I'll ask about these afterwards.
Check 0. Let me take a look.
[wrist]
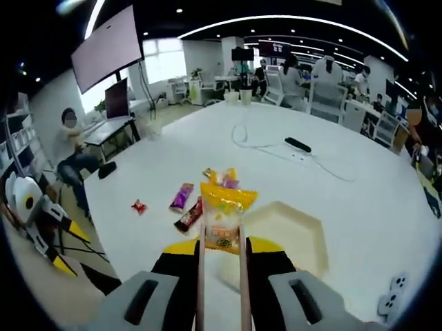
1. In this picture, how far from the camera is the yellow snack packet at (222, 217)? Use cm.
12.3 cm.
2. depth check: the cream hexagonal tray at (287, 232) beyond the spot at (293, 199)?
No.
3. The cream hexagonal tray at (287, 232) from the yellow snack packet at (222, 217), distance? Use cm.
21.7 cm.
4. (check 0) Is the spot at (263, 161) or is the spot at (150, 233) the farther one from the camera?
The spot at (263, 161).
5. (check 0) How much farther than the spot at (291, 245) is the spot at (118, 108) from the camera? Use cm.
41.1 cm.
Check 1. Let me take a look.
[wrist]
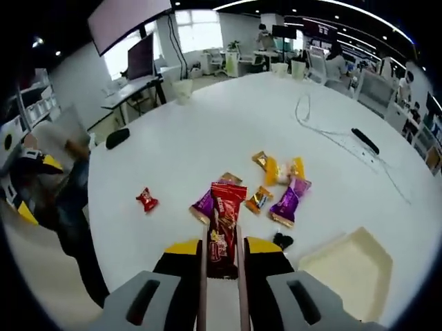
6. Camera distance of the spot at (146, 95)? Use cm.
280.3 cm.
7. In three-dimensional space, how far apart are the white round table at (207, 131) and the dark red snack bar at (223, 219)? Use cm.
26.6 cm.
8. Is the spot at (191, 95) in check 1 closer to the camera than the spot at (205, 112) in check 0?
Yes.
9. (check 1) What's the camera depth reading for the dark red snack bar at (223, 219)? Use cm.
13.0 cm.
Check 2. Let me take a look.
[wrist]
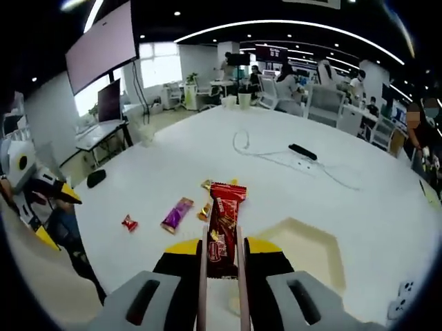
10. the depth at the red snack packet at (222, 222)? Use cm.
12.6 cm.
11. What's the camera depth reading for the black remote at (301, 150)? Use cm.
47.1 cm.
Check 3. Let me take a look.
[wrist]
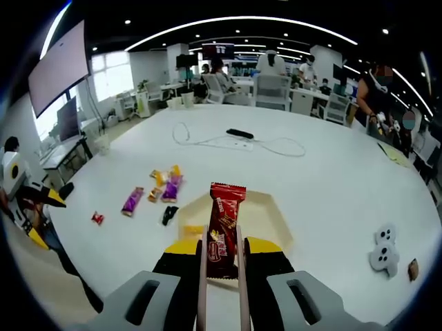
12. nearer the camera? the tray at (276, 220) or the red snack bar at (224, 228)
The red snack bar.
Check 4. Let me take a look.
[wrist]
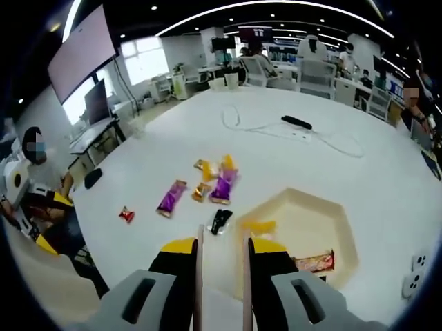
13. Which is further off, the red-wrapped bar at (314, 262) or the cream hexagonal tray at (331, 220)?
The cream hexagonal tray.
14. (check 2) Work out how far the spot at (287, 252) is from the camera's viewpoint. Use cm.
22.0 cm.
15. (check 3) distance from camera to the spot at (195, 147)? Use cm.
52.3 cm.
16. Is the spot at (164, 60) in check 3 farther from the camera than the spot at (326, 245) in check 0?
Yes.
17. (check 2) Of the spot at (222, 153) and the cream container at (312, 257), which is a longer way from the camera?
The spot at (222, 153).
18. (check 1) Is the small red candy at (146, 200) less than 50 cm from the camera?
Yes.
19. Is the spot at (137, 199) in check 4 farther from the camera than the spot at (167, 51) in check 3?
No.
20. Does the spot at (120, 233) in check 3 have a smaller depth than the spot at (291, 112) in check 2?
Yes.
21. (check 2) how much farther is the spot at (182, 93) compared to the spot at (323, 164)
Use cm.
329.1 cm.
